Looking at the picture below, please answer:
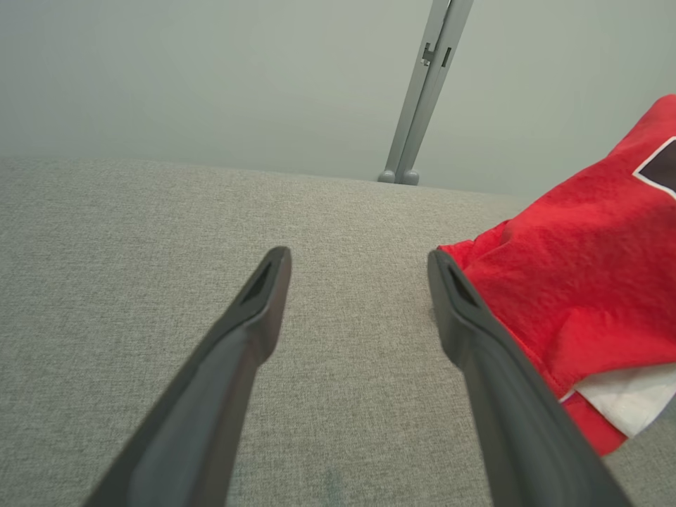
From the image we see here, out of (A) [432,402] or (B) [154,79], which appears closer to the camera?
(A) [432,402]

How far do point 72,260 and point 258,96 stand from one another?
390 mm

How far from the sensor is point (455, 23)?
0.498 metres

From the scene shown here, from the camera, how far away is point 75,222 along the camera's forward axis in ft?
0.809

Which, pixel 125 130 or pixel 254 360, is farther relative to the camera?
pixel 125 130

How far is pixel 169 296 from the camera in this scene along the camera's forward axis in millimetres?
213

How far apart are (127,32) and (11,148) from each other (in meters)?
0.259

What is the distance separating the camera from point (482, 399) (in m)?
0.072

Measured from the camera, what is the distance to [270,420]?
0.173m

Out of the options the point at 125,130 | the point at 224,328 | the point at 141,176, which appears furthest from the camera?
the point at 125,130

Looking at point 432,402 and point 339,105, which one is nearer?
point 432,402

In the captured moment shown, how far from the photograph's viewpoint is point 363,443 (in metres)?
0.172

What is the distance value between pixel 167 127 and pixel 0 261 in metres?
0.378

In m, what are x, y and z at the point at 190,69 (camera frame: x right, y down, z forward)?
(-0.209, -0.261, 0.479)

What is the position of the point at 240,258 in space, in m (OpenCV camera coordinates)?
(-0.070, 0.004, 0.248)

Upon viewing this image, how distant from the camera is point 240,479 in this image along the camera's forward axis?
0.154m

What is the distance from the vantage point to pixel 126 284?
0.214 m

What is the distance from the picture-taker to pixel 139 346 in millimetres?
186

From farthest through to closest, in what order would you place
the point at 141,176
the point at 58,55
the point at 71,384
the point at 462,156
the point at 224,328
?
1. the point at 462,156
2. the point at 58,55
3. the point at 141,176
4. the point at 71,384
5. the point at 224,328

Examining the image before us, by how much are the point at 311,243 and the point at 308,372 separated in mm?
109

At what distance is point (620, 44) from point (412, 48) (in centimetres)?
38.4

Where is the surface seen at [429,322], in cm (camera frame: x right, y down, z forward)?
(6.2, 4.7, 23.5)

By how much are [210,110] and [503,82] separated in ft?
1.592
